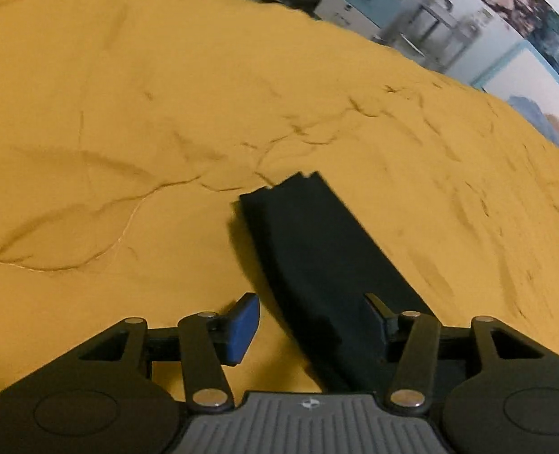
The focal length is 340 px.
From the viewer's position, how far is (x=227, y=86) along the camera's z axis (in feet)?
0.746

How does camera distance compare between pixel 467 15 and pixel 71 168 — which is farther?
pixel 467 15

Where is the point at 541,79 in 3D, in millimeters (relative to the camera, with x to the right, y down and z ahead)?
(1374, -785, 1242)

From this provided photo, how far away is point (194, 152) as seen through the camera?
0.607ft

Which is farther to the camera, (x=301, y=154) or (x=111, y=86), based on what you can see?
(x=301, y=154)

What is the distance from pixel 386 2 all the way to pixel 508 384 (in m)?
1.779

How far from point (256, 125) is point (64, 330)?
180 mm

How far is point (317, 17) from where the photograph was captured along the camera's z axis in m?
1.585

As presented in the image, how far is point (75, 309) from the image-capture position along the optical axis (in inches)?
4.96

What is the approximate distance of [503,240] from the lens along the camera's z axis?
0.463 meters

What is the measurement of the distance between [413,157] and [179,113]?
0.982 feet

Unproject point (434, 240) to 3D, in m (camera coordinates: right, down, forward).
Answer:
(0.165, 0.015, 0.331)

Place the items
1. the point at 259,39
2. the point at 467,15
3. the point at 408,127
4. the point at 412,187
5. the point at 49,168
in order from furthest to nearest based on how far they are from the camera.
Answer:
the point at 467,15
the point at 408,127
the point at 412,187
the point at 259,39
the point at 49,168

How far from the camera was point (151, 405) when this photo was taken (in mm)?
57

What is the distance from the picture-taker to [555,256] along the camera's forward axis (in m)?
0.672

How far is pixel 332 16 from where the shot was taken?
1.512 meters

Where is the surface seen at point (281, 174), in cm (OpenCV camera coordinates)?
(0.1, -3.6, 23.0)

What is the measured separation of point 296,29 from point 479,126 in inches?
21.70

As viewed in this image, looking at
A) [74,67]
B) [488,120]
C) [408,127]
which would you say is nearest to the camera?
[74,67]

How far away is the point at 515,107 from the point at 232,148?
1.345 m

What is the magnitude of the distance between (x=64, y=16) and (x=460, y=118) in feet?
2.163

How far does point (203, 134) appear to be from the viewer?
0.195 m

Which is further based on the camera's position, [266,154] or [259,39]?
[259,39]
